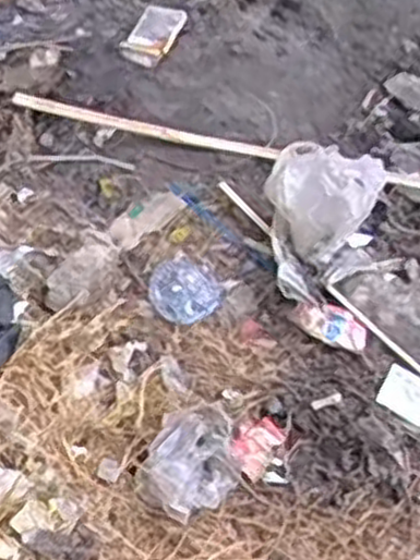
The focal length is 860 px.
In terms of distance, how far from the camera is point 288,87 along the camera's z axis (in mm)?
1367

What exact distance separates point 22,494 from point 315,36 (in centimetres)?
93.3

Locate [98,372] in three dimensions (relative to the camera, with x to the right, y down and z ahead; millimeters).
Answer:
(-127, 105, 968)

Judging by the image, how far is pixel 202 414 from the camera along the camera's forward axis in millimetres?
953

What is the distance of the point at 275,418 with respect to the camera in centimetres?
99.1

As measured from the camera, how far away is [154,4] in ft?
4.732

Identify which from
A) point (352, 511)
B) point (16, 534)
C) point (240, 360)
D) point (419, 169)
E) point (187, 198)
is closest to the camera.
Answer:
point (16, 534)

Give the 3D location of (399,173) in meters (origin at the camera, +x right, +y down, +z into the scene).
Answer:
(0.273, -0.151, 1.291)

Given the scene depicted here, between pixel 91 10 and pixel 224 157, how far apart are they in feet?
1.341

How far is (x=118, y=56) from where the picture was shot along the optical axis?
137.3cm

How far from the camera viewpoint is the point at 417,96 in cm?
142.6

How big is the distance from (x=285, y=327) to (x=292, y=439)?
0.506 feet

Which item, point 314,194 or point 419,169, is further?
point 419,169

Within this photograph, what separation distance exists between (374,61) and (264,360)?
650 mm

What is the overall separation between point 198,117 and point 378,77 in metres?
0.332

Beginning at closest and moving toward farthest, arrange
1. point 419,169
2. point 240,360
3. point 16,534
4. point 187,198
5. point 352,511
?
point 16,534, point 352,511, point 240,360, point 187,198, point 419,169

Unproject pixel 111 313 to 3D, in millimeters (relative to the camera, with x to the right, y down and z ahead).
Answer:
(-120, 41, 1042)

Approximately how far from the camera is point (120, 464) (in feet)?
2.971

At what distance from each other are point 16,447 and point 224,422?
0.235 m

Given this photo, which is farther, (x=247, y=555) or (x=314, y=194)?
(x=314, y=194)

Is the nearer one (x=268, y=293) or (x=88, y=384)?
(x=88, y=384)

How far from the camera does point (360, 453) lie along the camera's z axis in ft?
3.205

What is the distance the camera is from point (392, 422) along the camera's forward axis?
101.5 centimetres
